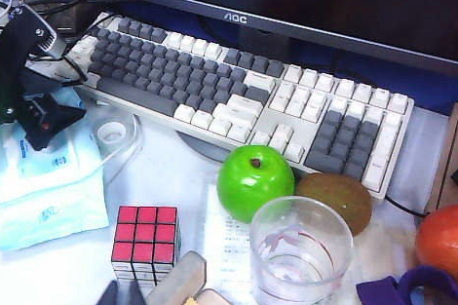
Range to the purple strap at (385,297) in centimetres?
35.3 centimeters
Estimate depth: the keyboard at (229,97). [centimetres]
54.3 centimeters
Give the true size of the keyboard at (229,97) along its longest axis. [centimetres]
43.0 centimeters
